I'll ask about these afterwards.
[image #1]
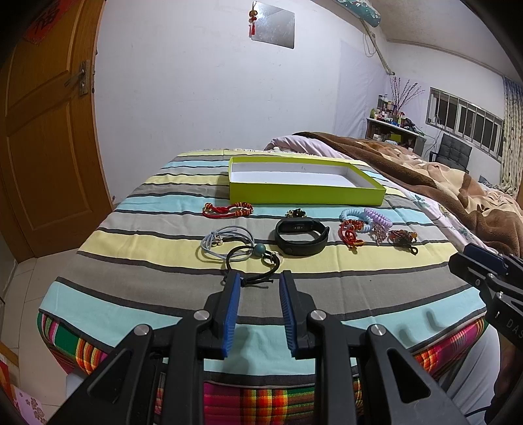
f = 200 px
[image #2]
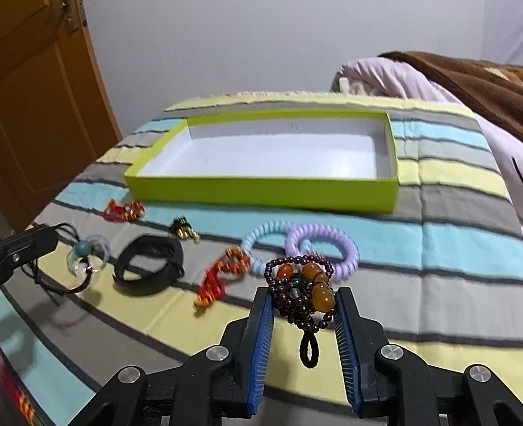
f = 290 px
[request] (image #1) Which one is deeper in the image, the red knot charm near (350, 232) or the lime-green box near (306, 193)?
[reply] the lime-green box
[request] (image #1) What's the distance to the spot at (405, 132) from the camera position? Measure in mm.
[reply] 1763 millimeters
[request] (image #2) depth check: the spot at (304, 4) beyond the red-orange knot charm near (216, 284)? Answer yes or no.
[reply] yes
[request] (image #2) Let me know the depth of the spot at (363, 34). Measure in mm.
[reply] 1183 millimeters
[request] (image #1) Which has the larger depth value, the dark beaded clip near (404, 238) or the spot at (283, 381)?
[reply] the dark beaded clip near (404, 238)
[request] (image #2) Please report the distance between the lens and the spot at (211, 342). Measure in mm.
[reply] 174 millimeters
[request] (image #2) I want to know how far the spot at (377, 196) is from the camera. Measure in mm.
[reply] 223 millimeters
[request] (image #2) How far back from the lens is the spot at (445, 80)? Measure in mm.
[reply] 513 millimeters
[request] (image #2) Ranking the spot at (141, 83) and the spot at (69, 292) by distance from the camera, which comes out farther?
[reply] the spot at (141, 83)
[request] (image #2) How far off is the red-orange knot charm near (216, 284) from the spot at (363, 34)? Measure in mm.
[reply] 1439 millimeters
